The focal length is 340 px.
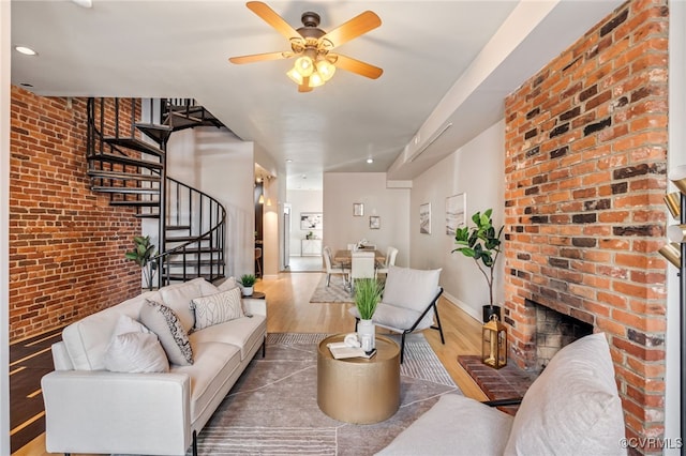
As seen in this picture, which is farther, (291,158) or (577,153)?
(291,158)

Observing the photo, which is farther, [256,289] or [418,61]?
[256,289]

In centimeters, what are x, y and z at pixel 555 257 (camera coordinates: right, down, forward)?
(151, 21, 240)

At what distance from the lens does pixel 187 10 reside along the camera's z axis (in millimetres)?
2193

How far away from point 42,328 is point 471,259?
17.7 feet

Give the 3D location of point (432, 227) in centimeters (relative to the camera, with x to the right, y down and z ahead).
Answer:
(181, -1, 685)

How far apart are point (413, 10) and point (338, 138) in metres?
3.38

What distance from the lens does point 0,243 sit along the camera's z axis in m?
1.45

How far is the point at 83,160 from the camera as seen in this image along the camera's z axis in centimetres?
444

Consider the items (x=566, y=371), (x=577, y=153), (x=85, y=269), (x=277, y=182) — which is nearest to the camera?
(x=566, y=371)

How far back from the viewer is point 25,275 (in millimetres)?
3689

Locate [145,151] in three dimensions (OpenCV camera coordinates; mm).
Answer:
(-2485, -963, 4266)

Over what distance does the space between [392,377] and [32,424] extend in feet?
7.74

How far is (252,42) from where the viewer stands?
2.59m

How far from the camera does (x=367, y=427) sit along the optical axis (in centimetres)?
220

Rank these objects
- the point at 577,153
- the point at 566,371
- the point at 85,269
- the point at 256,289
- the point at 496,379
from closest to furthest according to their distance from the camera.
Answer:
the point at 566,371 → the point at 577,153 → the point at 496,379 → the point at 85,269 → the point at 256,289

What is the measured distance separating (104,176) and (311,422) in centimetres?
390

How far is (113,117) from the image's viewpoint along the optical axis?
493cm

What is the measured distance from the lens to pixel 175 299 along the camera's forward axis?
9.20 feet

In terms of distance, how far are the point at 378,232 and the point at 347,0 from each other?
712 cm

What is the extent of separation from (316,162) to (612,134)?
616 cm

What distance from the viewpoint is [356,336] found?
255 cm

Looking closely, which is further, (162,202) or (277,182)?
(277,182)
